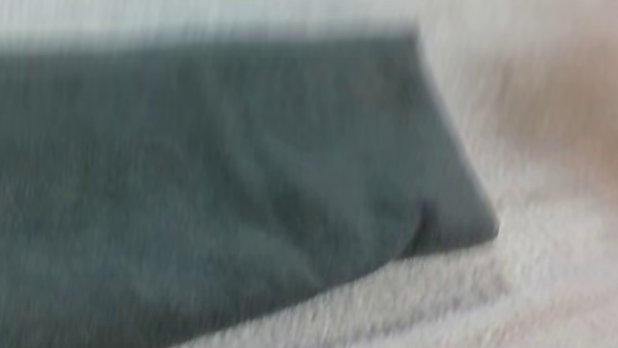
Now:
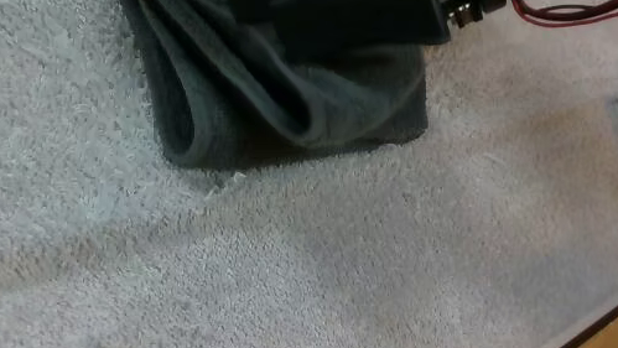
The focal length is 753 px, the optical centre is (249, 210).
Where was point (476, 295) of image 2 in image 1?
out of view
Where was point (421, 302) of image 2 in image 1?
out of view
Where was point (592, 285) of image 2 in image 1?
out of view
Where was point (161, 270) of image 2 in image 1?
out of view
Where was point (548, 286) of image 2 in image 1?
out of view
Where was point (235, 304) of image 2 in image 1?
out of view
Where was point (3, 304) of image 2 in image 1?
out of view
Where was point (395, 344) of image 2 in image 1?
out of view
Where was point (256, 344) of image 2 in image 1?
out of view
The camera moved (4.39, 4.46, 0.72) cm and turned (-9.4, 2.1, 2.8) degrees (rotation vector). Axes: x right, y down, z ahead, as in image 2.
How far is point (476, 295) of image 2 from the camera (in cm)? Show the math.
Match in image 1: out of view, so can't triangulate
Depth ≈ 39.7 cm
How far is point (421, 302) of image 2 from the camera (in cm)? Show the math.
Match in image 1: out of view, so can't triangulate
Depth ≈ 37.5 cm
